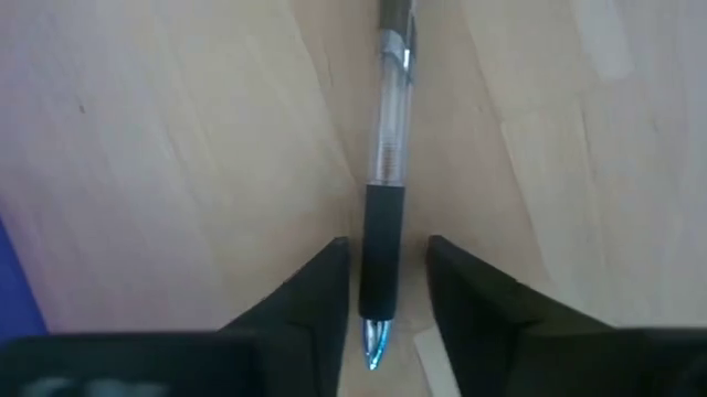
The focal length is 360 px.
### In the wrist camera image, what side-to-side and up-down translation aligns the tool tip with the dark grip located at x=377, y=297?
0.004 metres to the left and 0.001 metres down to line up with the dark grip.

